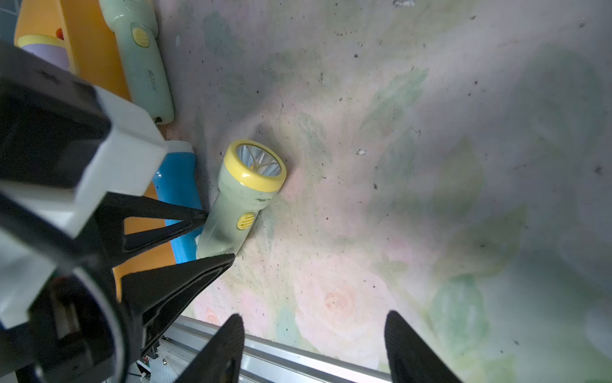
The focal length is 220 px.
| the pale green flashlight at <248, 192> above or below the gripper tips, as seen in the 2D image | Above. |
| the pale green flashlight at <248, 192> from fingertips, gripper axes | Left by 4.5 cm, up by 2.1 cm, forward by 7.9 cm. |
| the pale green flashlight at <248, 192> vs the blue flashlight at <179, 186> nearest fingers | The pale green flashlight. |
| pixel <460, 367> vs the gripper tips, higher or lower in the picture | Lower. |
